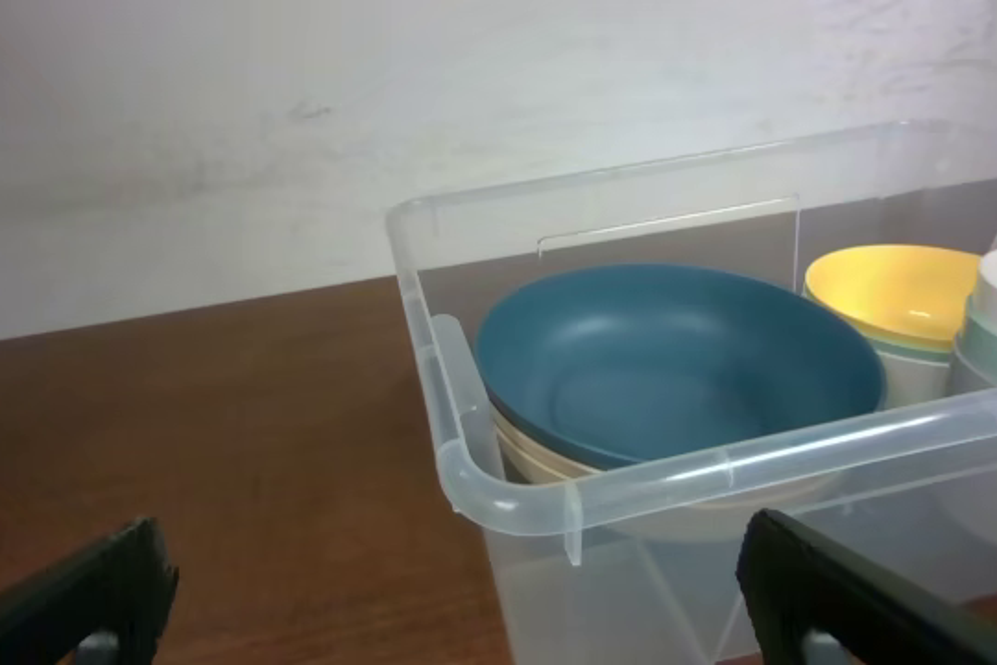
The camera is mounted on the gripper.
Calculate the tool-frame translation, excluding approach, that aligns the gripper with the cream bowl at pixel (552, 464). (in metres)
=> Right 0.041 metres; down 0.095 metres.
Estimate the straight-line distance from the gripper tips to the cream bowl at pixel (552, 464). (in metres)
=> 0.175 metres.
